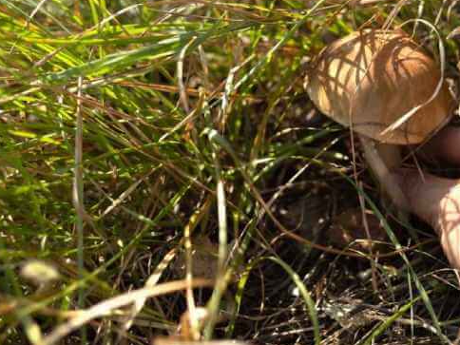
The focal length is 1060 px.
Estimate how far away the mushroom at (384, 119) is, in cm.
59.6
